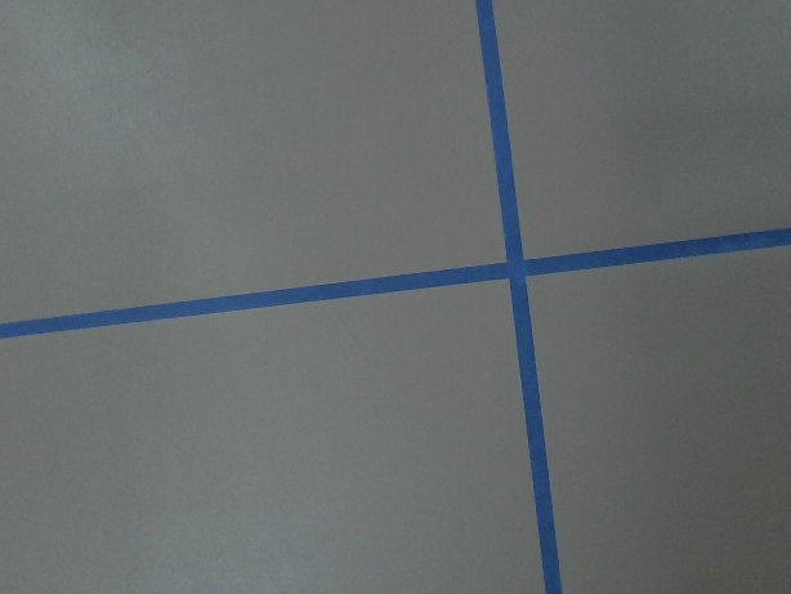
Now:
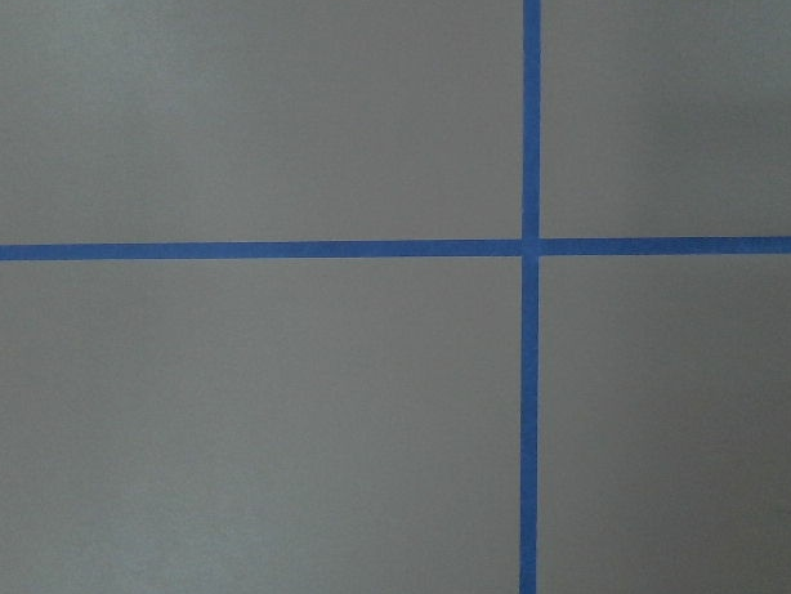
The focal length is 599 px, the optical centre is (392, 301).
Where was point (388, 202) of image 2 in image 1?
[375, 241]
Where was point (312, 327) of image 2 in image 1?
[317, 368]
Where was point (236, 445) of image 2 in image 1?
[258, 488]
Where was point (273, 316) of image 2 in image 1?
[279, 361]
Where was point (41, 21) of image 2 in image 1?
[29, 107]
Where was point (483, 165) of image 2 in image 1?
[461, 195]
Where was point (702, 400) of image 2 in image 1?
[701, 397]
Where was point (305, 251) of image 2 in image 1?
[302, 297]
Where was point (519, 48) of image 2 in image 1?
[483, 79]
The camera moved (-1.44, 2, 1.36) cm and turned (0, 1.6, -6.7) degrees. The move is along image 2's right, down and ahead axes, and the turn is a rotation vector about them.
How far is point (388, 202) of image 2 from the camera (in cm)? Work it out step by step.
In image 1: (375, 241)
Lens distortion: small
Without the rotation = (375, 241) rotated by (0, -1.6, 6.7) degrees = (365, 238)
Parallax in y = 238 - 202 = 36 px
Pixels from centre = 238 - 301 = -63 px
Depth = (focal length * move down - pixels from centre * move ahead) / parallax = (599 * 2 - (-63) * 1.36) / 36 = (1198 - (-85.68)) / 36 = 1283.68 / 36 = 35.7 cm
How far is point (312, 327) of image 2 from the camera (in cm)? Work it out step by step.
In image 1: (317, 368)
Lens distortion: small
Without the rotation = (317, 368) rotated by (0, -1.6, 6.7) degrees = (293, 358)
Parallax in y = 358 - 327 = 31 px
Pixels from centre = 358 - 301 = 57 px
Depth = (focal length * move down - pixels from centre * move ahead) / parallax = (599 * 2 - 57 * 1.36) / 31 = (1198 - 77.52) / 31 = 1120.48 / 31 = 36.1 cm
